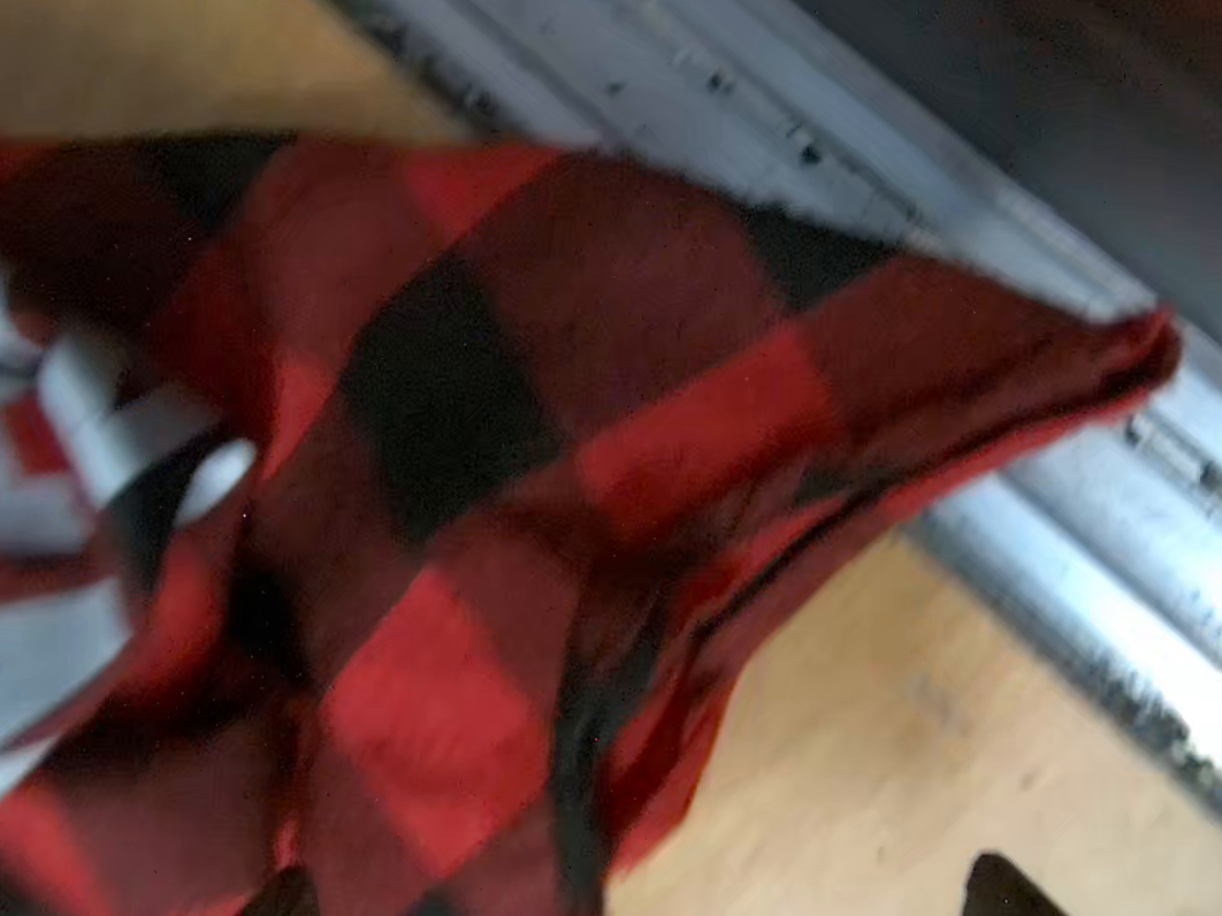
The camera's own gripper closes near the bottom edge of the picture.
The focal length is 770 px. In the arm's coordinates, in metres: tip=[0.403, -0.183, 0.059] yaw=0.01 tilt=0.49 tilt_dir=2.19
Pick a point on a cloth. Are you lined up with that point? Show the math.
Cloth: at (463, 519)
Going straight down, the gripper lands at: (662, 788)
Error right in the picture ≈ -0.033 m
Error up in the picture ≈ 0.038 m
Picture right, in the arm's axes = (cos(yaw), sin(yaw)) = (cos(0.01), sin(0.01)) = (1.000, 0.010)
Picture up, in the arm's axes = (-sin(yaw), cos(yaw)) = (-0.010, 1.000)
Move = error right × picture right + error up × picture up = -0.033 × (1.000, 0.010) + 0.038 × (-0.010, 1.000) = (-0.033, 0.038) m
Target = tip + move = (0.403, -0.183) + (-0.033, 0.038) = (0.370, -0.145) m
Distance to move = √((-0.033)² + 0.038²) = 0.050 m
Lined up (within 0.02 m)? 0.050 ≥ 0.02, so no
